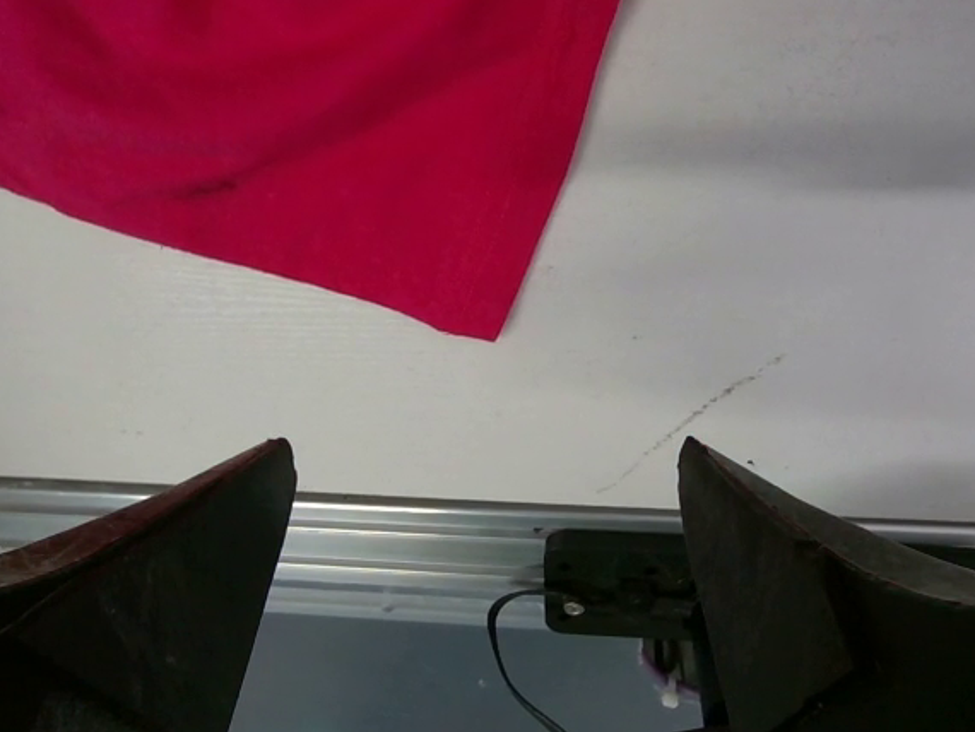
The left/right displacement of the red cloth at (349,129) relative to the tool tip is 4.6 cm left.
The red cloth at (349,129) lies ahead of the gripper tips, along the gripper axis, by 11.4 cm.
